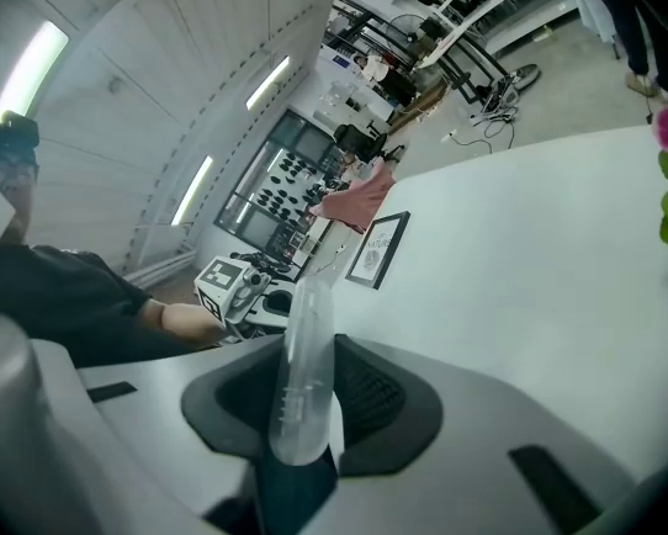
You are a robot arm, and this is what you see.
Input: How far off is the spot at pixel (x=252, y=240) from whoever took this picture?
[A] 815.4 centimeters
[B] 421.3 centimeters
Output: [B] 421.3 centimeters
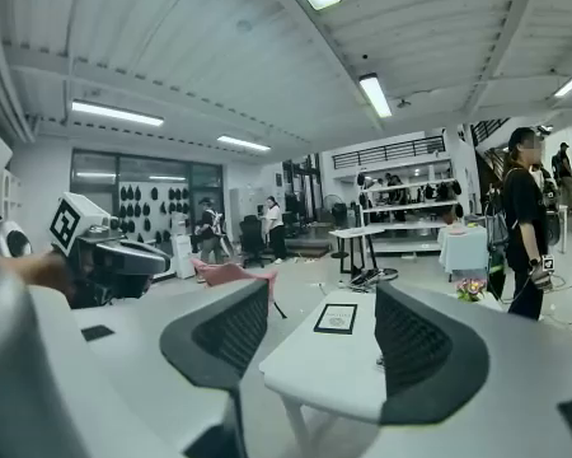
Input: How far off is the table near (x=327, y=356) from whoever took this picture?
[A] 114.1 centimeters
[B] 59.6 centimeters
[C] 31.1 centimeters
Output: [B] 59.6 centimeters
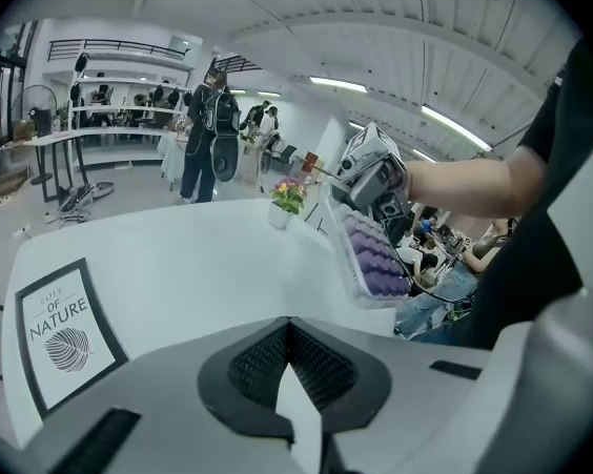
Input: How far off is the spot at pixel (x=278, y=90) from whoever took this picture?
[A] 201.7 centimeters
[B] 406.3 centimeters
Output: [B] 406.3 centimeters
